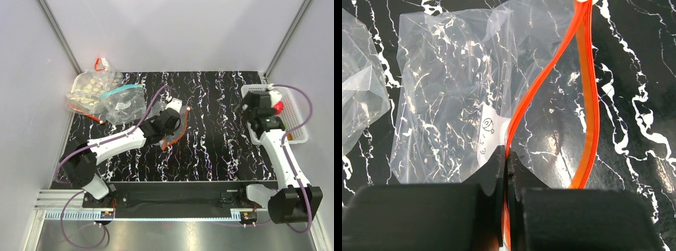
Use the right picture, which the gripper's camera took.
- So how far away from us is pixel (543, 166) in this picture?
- 271mm
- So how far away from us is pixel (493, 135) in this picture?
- 280mm
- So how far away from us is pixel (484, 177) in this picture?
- 90mm
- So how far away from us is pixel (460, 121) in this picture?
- 285mm
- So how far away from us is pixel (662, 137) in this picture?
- 258mm
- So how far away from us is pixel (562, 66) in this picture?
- 274mm
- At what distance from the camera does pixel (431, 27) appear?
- 295mm
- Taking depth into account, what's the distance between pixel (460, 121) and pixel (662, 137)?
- 267mm
